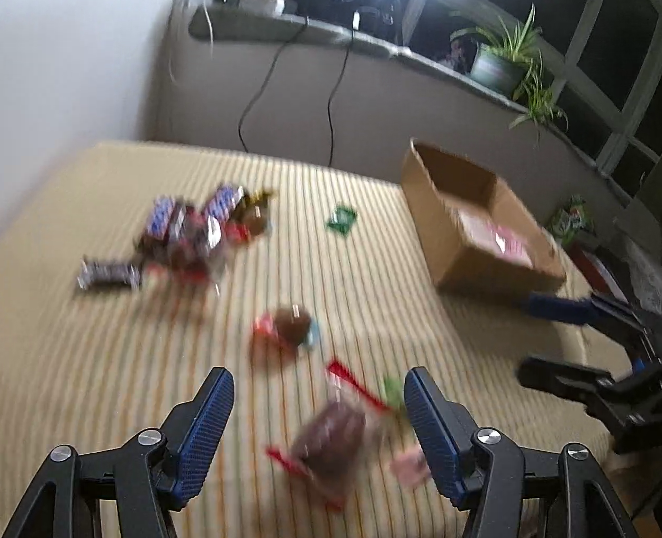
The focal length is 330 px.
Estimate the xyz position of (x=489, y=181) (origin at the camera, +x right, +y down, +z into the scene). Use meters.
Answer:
(0.268, -0.151, 0.492)

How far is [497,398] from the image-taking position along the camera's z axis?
0.234 meters

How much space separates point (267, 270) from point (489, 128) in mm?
724

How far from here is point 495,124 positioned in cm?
69.1

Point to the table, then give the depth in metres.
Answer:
(61, 360), 0.148 metres

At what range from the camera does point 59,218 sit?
226 mm

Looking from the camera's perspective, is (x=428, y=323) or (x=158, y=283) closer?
(x=158, y=283)

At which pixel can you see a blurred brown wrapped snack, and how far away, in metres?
(331,439), 0.151 metres

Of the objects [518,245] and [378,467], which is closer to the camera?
[378,467]

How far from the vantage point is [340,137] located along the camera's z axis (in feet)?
2.310

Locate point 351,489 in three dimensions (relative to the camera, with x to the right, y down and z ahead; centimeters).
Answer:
(1.3, 12.6, 15.6)

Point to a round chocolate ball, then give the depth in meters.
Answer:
(292, 331), 0.212 meters

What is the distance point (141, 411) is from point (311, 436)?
98 mm

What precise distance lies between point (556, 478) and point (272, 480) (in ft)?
0.471

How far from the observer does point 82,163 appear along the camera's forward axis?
0.296 metres

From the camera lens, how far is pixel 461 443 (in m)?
0.071

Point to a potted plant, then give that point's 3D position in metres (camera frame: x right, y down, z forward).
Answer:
[501,63], at (0.432, -0.525, 0.621)

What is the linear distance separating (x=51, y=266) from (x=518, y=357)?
43.1 cm

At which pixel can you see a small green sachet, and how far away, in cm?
[342,220], 34.2 cm

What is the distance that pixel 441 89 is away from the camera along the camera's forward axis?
633 mm

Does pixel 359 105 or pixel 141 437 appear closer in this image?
pixel 141 437

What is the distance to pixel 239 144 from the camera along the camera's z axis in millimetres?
670
